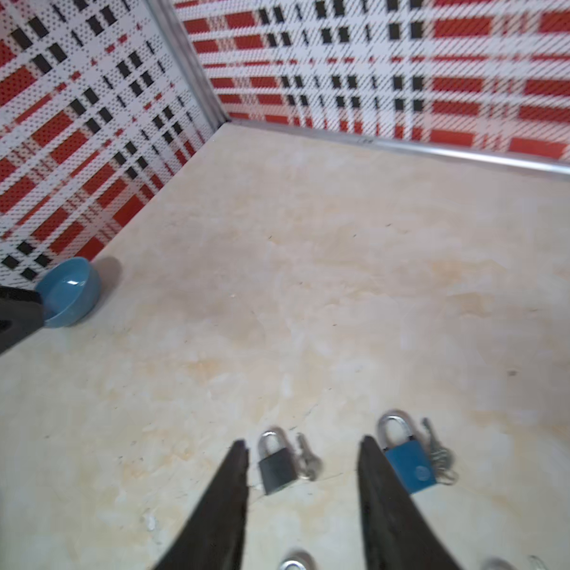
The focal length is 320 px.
Q1. In the picture, does the path from the blue padlock @ <409, 460> to the blue bowl @ <67, 288> go down or up?
A1. up

Q2. Which way must the small black padlock @ <276, 466> move to reach the blue padlock @ <409, 460>, left or right?
A2. right

Q3. If the blue bowl @ <67, 288> marks the destination, how far should the small black padlock @ <276, 466> travel left/right, up/down and forward/back as the camera sees it? [mm] Count right and down and forward as positive.
A3. (-372, -153, +235)

Q4. Does the small black padlock @ <276, 466> exceed the width that fits between gripper fingers opened to 60 millimetres? Reply YES or NO.
A4. NO

Q5. depth relative to the camera, the blue bowl @ <67, 288> vs the blue padlock @ <409, 460>: farther or closer?
A5. farther

